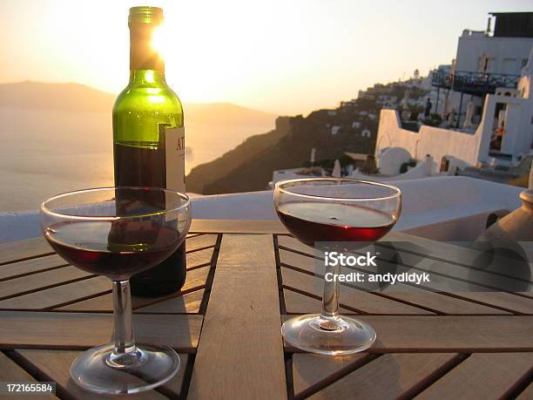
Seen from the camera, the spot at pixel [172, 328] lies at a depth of fifty-eight centimetres.
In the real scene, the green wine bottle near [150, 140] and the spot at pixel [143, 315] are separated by fifteen centimetres, point to point.
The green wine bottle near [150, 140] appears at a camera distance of sixty-five centimetres.
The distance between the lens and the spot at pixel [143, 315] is sixty centimetres.
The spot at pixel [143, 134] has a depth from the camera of sixty-six centimetres.
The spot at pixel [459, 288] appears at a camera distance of sixty-nine centimetres.
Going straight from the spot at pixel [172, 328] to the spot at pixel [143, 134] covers eighteen centimetres.
